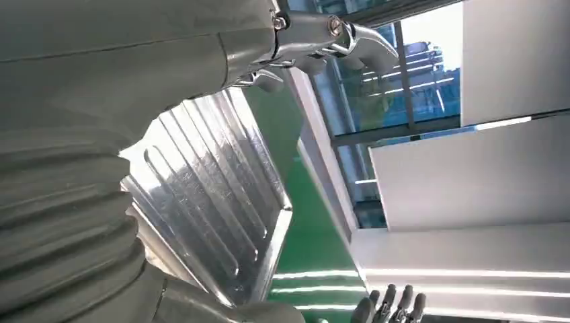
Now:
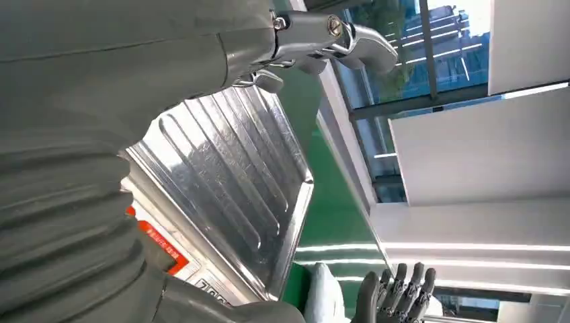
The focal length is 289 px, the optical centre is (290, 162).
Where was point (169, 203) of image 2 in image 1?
[149, 230]
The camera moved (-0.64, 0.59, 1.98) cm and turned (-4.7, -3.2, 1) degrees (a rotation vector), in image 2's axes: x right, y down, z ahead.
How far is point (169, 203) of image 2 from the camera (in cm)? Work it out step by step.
In image 1: (149, 230)
Lens distortion: small
With the camera's turn undone = (149, 230) rotated by (4.7, 3.2, -1) degrees = (171, 206)
Disparity in y = 206 − 203 = 3 px, too small to triangulate
Depth by eye ≈ 23.3 cm
